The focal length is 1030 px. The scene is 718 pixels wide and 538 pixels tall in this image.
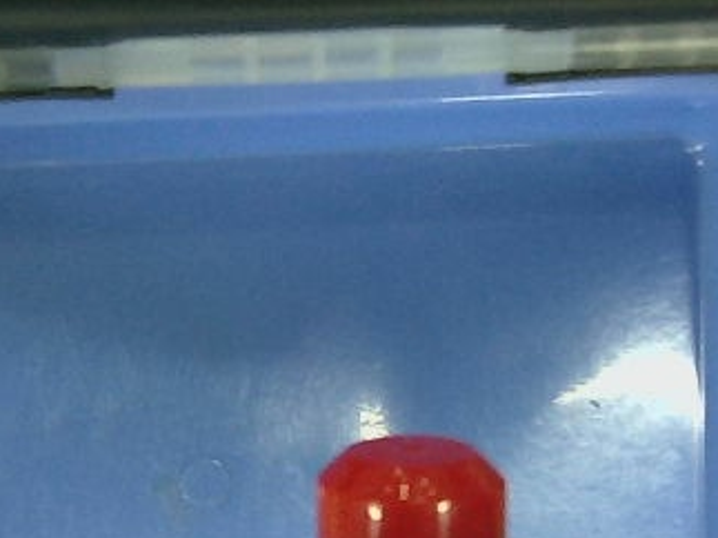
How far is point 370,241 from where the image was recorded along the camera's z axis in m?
0.340

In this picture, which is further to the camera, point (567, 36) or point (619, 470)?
point (619, 470)

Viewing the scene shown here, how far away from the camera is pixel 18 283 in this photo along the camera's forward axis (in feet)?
1.088

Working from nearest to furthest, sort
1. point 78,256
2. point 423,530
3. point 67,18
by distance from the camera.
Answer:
point 423,530 < point 67,18 < point 78,256

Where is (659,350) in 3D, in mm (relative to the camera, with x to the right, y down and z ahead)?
(103, 28, 353)

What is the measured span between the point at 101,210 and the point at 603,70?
7.67 inches

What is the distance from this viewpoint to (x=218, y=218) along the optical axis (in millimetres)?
335

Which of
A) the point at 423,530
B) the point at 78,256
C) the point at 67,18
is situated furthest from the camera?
the point at 78,256

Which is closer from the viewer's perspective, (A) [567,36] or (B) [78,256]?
(A) [567,36]

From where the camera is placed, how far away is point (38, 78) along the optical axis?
17.3cm

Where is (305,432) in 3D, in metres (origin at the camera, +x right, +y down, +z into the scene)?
(-0.018, 0.055, 0.343)

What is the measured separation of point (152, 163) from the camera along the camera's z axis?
33.2 cm

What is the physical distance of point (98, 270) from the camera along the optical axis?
1.094 ft

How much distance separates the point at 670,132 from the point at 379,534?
24.3 centimetres

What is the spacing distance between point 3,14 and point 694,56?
4.56 inches

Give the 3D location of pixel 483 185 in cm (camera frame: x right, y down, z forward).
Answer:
(4.1, -2.7, 34.2)

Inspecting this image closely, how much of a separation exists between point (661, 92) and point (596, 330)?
8.1 cm

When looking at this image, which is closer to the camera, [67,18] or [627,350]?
[67,18]

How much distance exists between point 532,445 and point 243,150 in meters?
0.139

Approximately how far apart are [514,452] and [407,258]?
7.6 centimetres

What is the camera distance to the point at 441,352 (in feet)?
1.132

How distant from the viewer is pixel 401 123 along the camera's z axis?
1.097 ft

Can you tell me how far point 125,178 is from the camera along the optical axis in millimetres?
332
